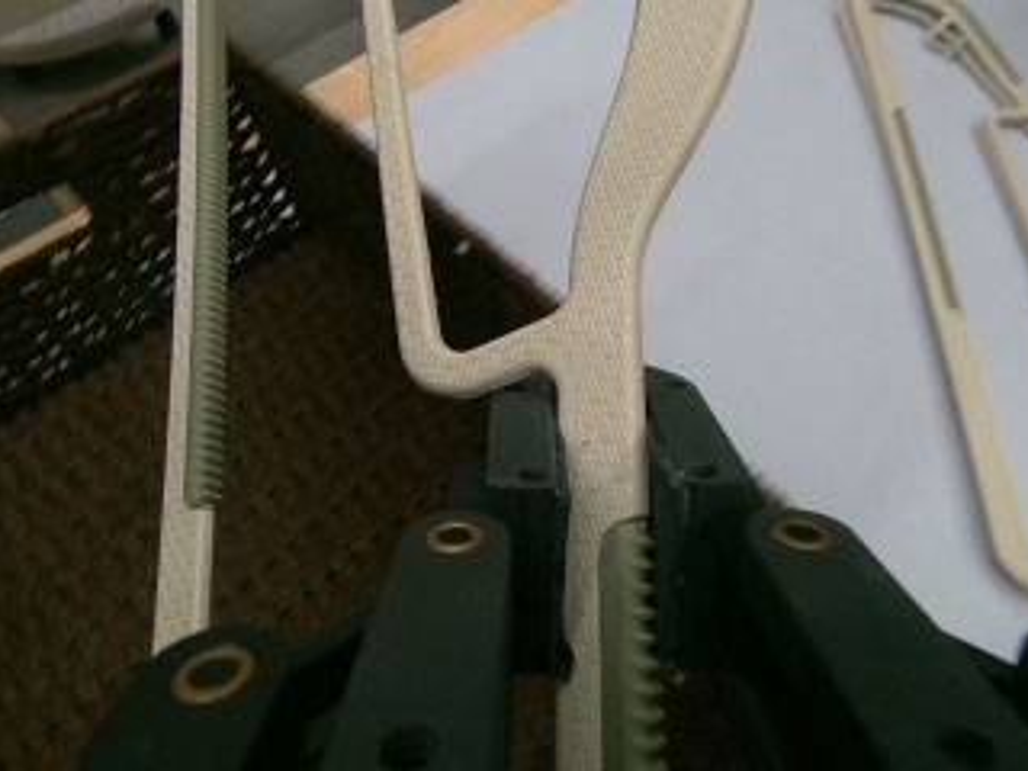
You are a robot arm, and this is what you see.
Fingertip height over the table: 18.0 cm
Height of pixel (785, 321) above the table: 0.0 cm
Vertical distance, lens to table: 28.1 cm
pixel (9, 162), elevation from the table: 11.2 cm
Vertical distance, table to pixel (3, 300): 5.7 cm
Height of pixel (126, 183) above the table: 7.8 cm
